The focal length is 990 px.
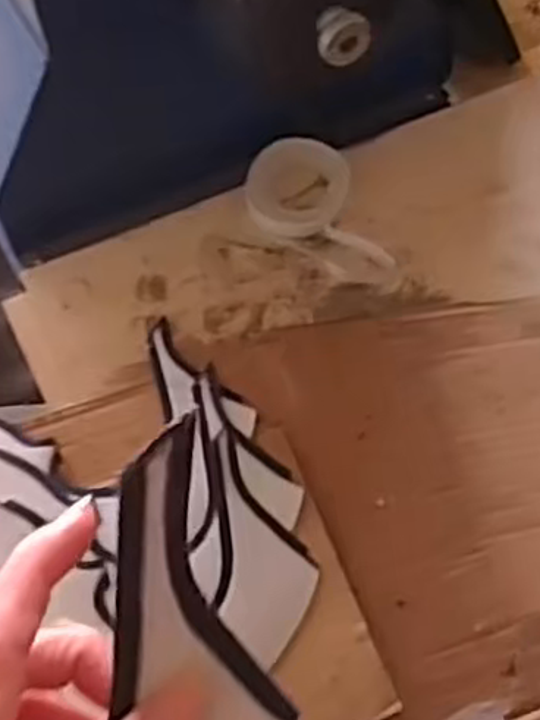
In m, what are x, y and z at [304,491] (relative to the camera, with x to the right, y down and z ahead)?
(0.022, 0.083, 0.617)

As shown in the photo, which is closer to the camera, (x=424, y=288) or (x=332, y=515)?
(x=332, y=515)

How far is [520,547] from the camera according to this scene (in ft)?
2.04

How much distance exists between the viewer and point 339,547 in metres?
0.61

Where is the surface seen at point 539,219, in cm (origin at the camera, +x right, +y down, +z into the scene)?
(21.0, -10.9, 76.3)

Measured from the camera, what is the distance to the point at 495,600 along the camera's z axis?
0.60 metres

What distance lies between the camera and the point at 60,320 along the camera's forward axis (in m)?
0.72

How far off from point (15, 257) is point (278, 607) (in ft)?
1.12

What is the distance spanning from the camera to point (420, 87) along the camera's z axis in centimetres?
82.5

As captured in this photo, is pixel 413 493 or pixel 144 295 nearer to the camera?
pixel 413 493

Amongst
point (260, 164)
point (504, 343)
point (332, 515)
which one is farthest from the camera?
point (260, 164)

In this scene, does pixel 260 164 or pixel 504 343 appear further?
pixel 260 164

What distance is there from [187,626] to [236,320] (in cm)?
47.3

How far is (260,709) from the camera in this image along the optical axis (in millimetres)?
264

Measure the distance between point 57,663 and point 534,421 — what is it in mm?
470

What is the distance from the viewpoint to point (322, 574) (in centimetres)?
59.5

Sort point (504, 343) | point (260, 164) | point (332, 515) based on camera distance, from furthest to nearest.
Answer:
point (260, 164), point (504, 343), point (332, 515)

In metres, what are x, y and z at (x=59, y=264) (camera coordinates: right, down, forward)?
(-0.155, -0.070, 0.744)

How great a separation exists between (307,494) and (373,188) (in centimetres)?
27.2

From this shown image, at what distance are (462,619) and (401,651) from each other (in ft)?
0.15

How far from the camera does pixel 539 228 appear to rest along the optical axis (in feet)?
2.49

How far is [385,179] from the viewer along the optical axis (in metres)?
0.77

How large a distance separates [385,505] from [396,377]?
91 mm
